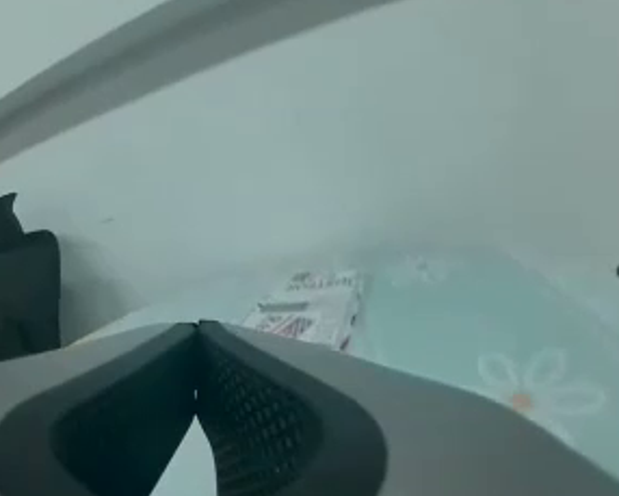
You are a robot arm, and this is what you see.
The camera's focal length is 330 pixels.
camera depth of the book: 0.577 m
